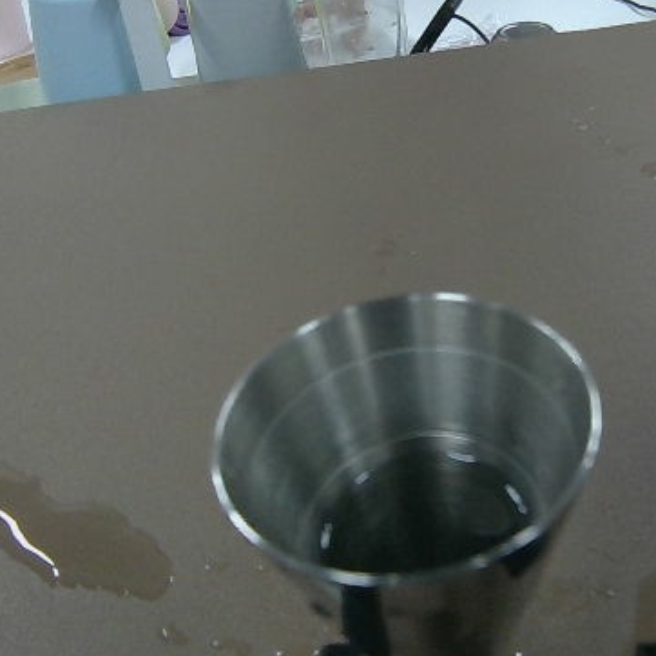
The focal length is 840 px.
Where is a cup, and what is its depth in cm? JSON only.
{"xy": [406, 450], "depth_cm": 13.2}
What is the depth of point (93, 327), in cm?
31.8
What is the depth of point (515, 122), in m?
0.43
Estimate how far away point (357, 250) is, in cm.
34.5
